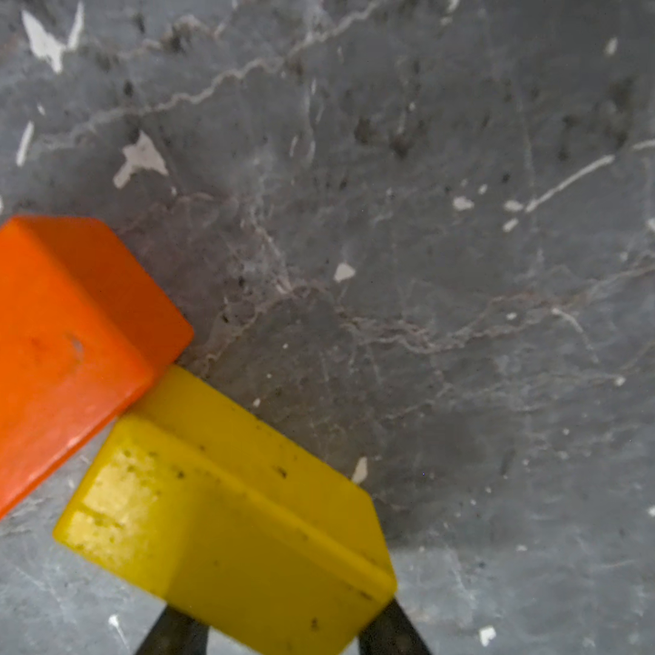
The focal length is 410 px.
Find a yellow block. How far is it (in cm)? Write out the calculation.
Position in the image: (226, 530)
Edges: (104, 445), (378, 614)
Span in the image = √((378 − 104)² + (614 − 445)²) = 322 px
Real span ≈ 5.7 cm
Distance from the camera = focal length × real span / span in the image = 410 × 5.7 / 322 = 7.3 cm
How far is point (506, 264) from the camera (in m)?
0.086
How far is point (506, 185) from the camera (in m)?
0.082
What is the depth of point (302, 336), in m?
0.091
